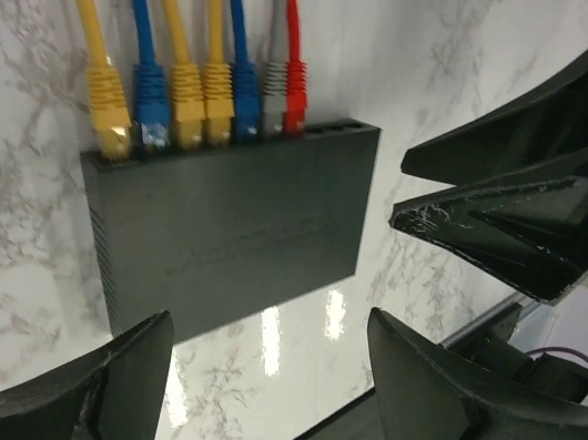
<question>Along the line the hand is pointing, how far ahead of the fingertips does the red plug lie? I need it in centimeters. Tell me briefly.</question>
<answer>11.9 cm or so.</answer>
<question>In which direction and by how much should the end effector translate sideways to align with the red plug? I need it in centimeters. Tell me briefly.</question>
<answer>Something like 1.3 cm right.</answer>
